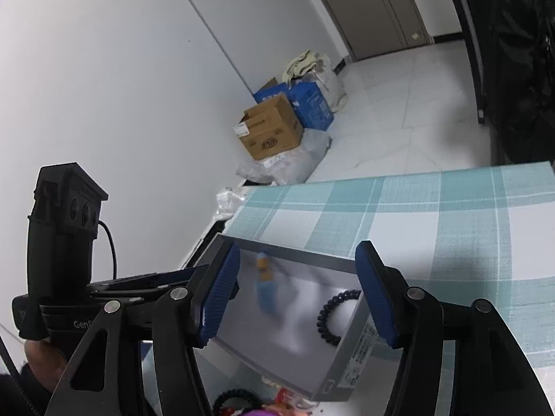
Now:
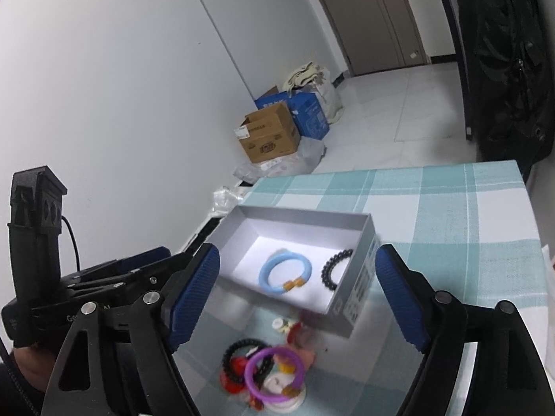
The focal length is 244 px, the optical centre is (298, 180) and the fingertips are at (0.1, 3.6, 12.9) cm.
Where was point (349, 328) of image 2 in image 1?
[348, 392]
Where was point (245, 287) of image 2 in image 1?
[229, 346]
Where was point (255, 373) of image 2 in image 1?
out of view
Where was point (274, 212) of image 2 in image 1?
[260, 246]
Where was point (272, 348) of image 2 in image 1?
[260, 410]
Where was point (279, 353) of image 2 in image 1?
[267, 415]
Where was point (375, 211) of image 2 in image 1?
[384, 234]
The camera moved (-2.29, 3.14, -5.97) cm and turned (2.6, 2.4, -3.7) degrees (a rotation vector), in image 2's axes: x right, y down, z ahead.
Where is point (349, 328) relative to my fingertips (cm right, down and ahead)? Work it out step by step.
Same point in image 1: (348, 392)
Lens distortion: too large to triangulate
Depth by eye ~ 17.5 cm
Right of the camera ~ 4.3 cm
Down from the camera ~ 12.5 cm
From the fingertips = (right, down, depth) - fingertips = (4.3, 12.5, 17.5) - (0.1, 3.6, 12.9) = (4.2, 8.9, 4.6) cm
Between the fingers? no
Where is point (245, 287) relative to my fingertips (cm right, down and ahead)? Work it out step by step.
Same point in image 1: (229, 346)
Lens distortion: too large to triangulate
Depth by eye ~ 19.8 cm
Right of the camera ~ -4.7 cm
Down from the camera ~ 9.5 cm
From the fingertips = (right, down, depth) - fingertips = (-4.7, 9.5, 19.8) - (0.1, 3.6, 12.9) = (-4.8, 5.9, 6.9) cm
Between the fingers? no
